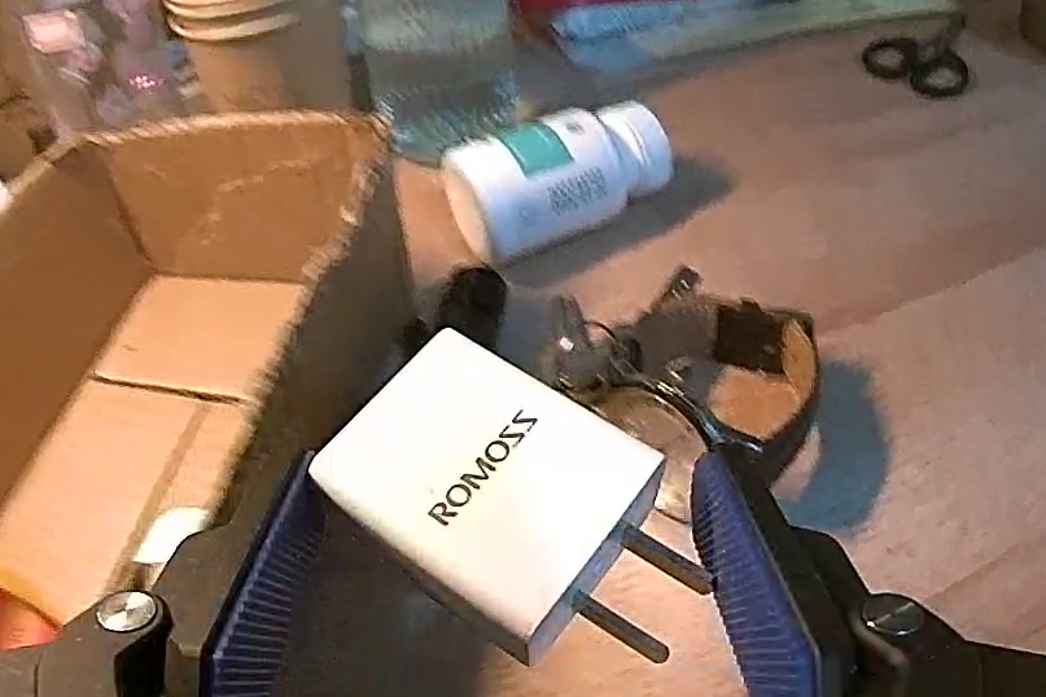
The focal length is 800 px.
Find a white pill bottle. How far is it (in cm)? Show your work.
Location: (529, 187)
Edges: (540, 120), (580, 232)
Apparent size = sqrt((580 - 540)^2 + (232 - 120)^2) = 119 px
Actual size ≈ 4.1 cm
Depth = focal length * actual size / apparent size = 800 * 4.1 / 119 = 27.6 cm
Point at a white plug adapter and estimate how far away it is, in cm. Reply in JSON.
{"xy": [500, 490], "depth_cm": 10.5}
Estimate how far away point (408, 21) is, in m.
0.300
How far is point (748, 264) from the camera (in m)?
0.274
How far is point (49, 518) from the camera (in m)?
0.206
